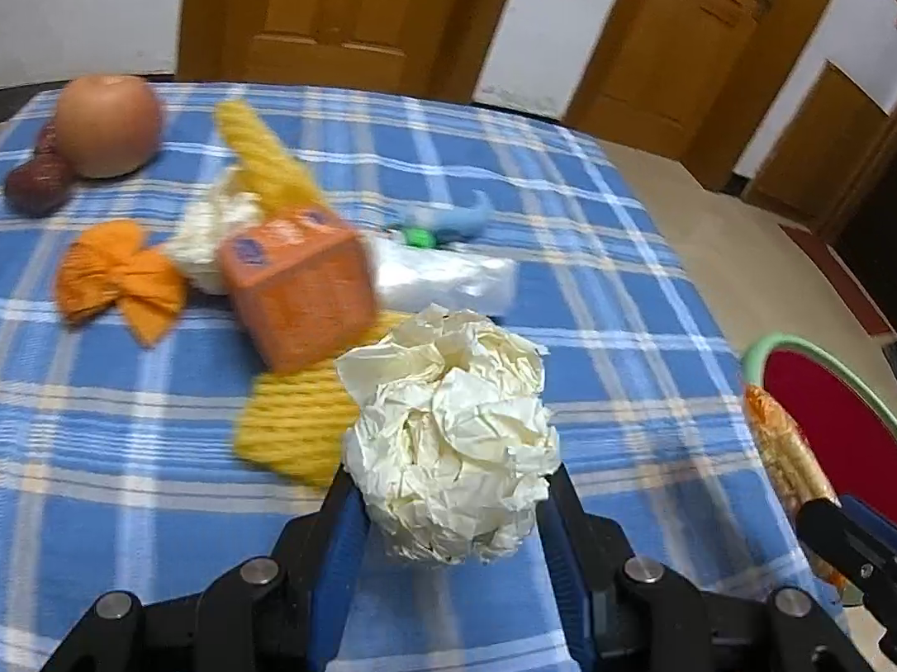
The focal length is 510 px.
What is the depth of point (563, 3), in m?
1.319
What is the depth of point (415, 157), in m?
0.343
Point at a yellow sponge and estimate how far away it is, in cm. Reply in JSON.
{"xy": [292, 423], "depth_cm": 17.4}
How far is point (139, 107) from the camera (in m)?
0.226
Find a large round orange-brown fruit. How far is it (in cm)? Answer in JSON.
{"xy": [109, 116], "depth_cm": 21.3}
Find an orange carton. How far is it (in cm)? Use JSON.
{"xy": [297, 273], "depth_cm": 16.7}
